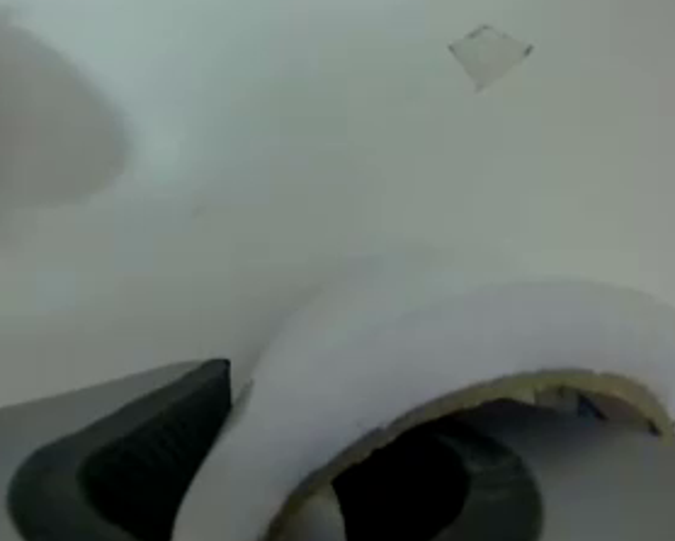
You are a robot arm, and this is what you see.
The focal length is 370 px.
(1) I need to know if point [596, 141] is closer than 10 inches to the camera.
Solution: yes
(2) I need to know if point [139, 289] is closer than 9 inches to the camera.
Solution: yes
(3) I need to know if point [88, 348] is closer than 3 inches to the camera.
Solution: no
